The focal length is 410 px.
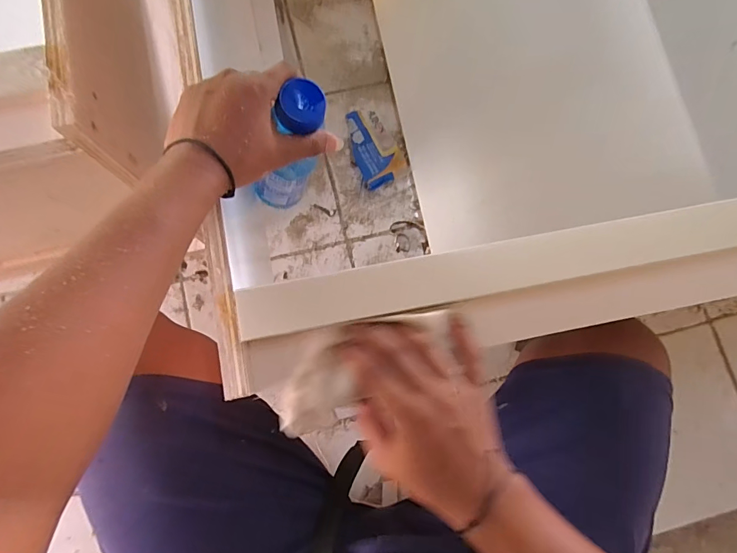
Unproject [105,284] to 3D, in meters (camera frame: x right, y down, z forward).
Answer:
(-0.149, 0.004, 0.233)

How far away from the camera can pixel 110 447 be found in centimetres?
35.4

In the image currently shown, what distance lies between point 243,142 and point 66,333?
175mm

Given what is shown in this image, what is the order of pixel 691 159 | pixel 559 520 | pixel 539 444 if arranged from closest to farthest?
pixel 559 520 → pixel 539 444 → pixel 691 159

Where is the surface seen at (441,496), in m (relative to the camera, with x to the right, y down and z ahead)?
(0.050, 0.153, 0.286)

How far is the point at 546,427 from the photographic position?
417 mm

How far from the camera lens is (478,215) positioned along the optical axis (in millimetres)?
711

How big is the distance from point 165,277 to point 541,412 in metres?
0.37

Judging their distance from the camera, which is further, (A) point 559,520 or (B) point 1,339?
(A) point 559,520

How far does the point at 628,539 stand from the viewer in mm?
367

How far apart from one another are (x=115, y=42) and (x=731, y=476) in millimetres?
1130

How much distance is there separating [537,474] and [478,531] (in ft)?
0.53

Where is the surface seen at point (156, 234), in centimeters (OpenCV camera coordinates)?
(-13.4, -2.6, 26.1)

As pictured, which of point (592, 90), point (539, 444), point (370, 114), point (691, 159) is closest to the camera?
point (539, 444)

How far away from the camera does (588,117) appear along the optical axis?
654mm

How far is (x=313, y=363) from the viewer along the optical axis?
0.32m

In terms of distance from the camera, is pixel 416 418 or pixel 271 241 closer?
pixel 416 418

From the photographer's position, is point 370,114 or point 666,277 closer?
point 666,277

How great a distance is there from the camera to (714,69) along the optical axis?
87.5 centimetres

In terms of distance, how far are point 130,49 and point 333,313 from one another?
1.493ft

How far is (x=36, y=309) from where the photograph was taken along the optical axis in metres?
0.21

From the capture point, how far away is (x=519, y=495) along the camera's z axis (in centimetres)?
28.9

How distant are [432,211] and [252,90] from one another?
0.48 metres
